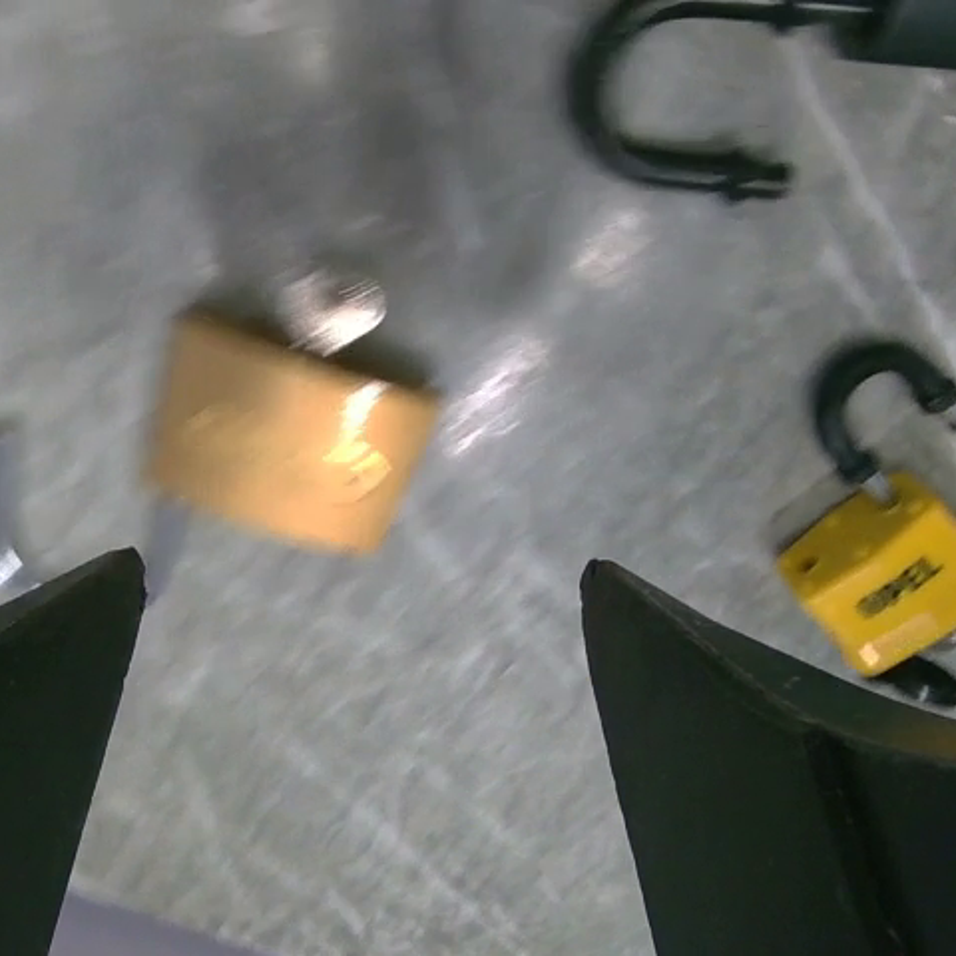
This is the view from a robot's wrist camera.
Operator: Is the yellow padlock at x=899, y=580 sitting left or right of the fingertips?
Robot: Right.
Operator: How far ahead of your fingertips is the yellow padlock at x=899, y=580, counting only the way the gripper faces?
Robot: 32 mm.
